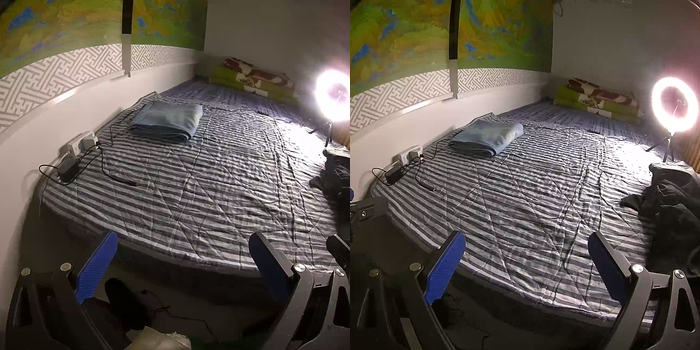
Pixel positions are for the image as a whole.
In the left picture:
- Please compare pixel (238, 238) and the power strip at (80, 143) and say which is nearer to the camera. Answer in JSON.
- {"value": "pixel (238, 238)"}
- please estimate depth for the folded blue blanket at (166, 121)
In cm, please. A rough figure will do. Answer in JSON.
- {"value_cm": 59}
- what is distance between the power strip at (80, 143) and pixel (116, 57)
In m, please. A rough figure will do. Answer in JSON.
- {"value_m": 0.38}
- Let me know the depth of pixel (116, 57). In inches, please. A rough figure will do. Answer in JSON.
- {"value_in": 20}
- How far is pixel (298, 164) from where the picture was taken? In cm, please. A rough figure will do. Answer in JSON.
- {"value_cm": 50}
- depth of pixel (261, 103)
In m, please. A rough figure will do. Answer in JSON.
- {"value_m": 1.07}
